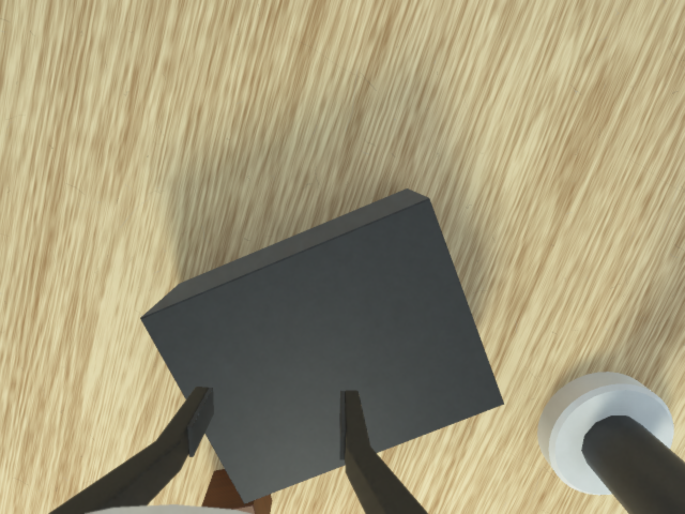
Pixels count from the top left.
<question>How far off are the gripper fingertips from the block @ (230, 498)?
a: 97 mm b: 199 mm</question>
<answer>b: 199 mm</answer>
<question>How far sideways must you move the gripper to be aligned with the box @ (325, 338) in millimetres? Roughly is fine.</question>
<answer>Right 13 mm</answer>
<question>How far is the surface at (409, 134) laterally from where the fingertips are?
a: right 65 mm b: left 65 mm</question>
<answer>a: right 65 mm</answer>
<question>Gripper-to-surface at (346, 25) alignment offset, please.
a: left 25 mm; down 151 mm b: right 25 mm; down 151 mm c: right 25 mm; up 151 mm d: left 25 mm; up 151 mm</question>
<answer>c: right 25 mm; up 151 mm</answer>
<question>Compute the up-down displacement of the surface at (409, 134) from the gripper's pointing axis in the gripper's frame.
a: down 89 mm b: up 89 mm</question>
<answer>b: up 89 mm</answer>
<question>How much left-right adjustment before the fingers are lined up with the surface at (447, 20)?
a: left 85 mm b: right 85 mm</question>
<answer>b: right 85 mm</answer>
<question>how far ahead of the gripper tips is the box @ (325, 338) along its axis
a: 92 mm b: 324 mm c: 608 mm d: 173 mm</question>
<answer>a: 92 mm</answer>
